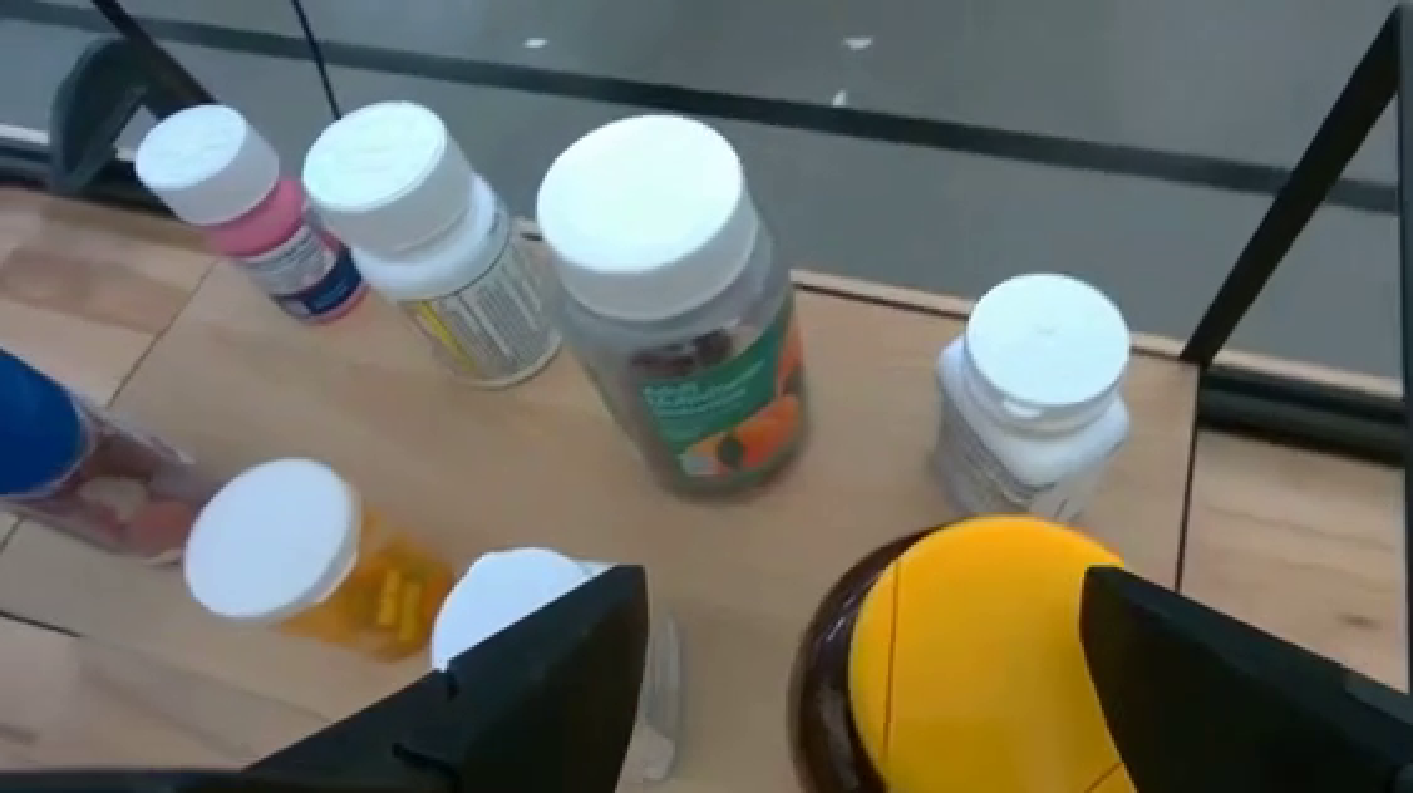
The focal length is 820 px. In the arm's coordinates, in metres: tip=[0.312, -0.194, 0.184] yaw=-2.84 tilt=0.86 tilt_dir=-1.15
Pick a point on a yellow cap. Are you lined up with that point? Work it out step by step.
Yellow cap: at (980, 718)
Spot straight below the gripper: (878, 616)
Gap right in the picture ≈ 0.013 m
Gap up in the picture ≈ -0.015 m
Picture right, in the arm's axes = (cos(yaw), sin(yaw)) = (cos(-2.84), sin(-2.84)) = (-0.955, -0.297)
Picture up, in the arm's axes = (-sin(yaw), cos(yaw)) = (0.297, -0.955)
Move = gap right · picture right + gap up · picture up = 0.013 · (-0.955, -0.297) + (-0.015) · (0.297, -0.955) = (-0.017, 0.010) m
Goal = tip + move = (0.312, -0.194) + (-0.017, 0.010) = (0.295, -0.184) m
Distance to move = √((-0.017)² + 0.010²) = 0.01972 m
Lined up (within 0.02 m)? 0.01972 < 0.02, so yes
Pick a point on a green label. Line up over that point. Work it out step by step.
Green label: at (729, 412)
Spot straight below the gripper: (878, 616)
Gap right in the picture ≈ -0.041 m
Gap up in the picture ≈ 0.083 m
Picture right, in the arm's axes = (cos(yaw), sin(yaw)) = (cos(-2.84), sin(-2.84)) = (-0.955, -0.297)
Picture up, in the arm's axes = (-sin(yaw), cos(yaw)) = (0.297, -0.955)
Move = gap right · picture right + gap up · picture up = -0.041 · (-0.955, -0.297) + 0.083 · (0.297, -0.955) = (0.064, -0.067) m
Goal = tip + move = (0.312, -0.194) + (0.064, -0.067) = (0.376, -0.261) m
Distance to move = √(0.064² + (-0.067)²) = 0.093 m
Lined up before moving (within 0.02 m)? 0.093 ≥ 0.02, so no
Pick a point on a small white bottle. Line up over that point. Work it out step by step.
Small white bottle: at (397, 191)
Spot straight below the gripper: (878, 616)
Gap right in the picture ≈ -0.132 m
Gap up in the picture ≈ 0.143 m
Picture right, in the arm's axes = (cos(yaw), sin(yaw)) = (cos(-2.84), sin(-2.84)) = (-0.955, -0.297)
Picture up, in the arm's axes = (-sin(yaw), cos(yaw)) = (0.297, -0.955)
Move = gap right · picture right + gap up · picture up = -0.132 · (-0.955, -0.297) + 0.143 · (0.297, -0.955) = (0.169, -0.097) m
Goal = tip + move = (0.312, -0.194) + (0.169, -0.097) = (0.481, -0.291) m
Distance to move = √(0.169² + (-0.097)²) = 0.195 m
Lined up before moving (within 0.02 m)? 0.195 ≥ 0.02, so no
